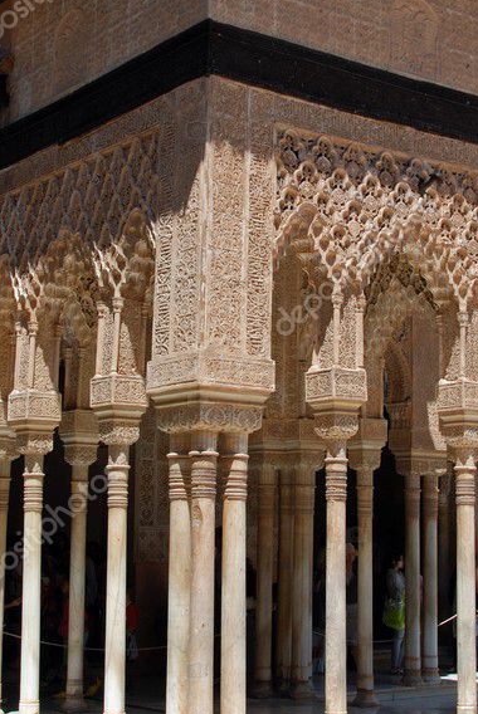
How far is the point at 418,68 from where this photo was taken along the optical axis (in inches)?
365

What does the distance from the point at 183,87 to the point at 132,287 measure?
1408 millimetres

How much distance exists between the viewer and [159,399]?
320 inches

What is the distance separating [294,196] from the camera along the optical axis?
8.44m

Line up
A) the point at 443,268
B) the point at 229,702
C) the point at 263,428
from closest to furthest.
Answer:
1. the point at 229,702
2. the point at 443,268
3. the point at 263,428

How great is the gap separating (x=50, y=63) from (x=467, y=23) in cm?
317

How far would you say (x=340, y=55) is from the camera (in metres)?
8.81

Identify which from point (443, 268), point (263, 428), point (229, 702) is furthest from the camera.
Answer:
point (263, 428)

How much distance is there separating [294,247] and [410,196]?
1033 millimetres

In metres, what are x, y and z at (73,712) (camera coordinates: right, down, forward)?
(-1.37, 2.95, 10.92)

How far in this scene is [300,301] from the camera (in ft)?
37.9

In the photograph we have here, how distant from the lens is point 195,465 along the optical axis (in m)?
7.94

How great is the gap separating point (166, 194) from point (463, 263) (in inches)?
92.8

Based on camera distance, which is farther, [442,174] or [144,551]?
[144,551]

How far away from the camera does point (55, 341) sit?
1020 centimetres

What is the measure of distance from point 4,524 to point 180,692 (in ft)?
11.3

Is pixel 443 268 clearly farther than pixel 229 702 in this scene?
Yes

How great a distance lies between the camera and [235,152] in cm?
813

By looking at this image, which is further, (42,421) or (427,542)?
(427,542)

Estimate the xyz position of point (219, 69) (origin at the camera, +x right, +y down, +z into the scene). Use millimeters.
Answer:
(-122, -1795, 8105)

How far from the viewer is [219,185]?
799 centimetres

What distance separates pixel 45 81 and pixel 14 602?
4.98 meters

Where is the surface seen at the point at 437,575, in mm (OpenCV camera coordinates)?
(2265, 2495, 14846)
